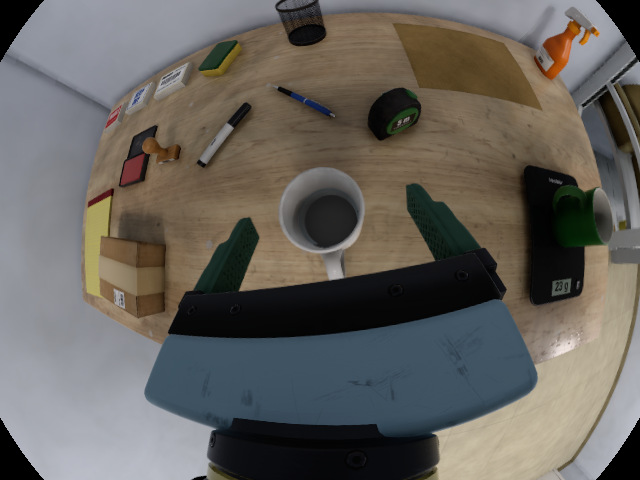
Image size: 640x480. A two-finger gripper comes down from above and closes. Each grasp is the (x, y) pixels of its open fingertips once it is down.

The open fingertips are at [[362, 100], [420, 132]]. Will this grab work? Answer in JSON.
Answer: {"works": true}

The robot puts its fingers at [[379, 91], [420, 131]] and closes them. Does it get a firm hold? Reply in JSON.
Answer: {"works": true}

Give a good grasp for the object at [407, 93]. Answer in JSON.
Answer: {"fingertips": [[368, 104], [421, 122]]}

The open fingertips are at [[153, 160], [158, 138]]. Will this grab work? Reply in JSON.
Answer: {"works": true}

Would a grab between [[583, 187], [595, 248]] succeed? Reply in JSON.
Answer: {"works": true}

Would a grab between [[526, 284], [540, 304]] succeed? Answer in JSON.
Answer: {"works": false, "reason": "finger_hits_object"}

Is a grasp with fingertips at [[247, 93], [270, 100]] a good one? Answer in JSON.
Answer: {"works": false, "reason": "misses"}

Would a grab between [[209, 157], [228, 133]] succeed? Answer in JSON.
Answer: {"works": false, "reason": "too_narrow"}

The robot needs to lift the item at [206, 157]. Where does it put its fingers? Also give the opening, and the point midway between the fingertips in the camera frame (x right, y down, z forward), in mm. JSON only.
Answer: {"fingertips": [[216, 131], [235, 142]], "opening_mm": 59, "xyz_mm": [-164, -178, 328]}

